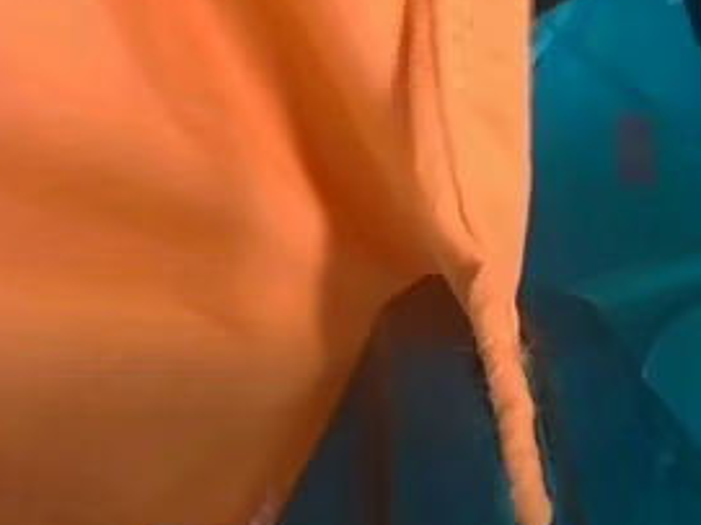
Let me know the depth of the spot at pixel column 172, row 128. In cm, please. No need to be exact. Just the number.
10
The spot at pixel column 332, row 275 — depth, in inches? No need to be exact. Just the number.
4
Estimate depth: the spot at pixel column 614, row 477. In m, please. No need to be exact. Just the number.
0.07
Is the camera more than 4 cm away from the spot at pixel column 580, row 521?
yes
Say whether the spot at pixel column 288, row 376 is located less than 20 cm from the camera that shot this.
yes
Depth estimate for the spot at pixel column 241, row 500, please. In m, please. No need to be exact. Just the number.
0.10
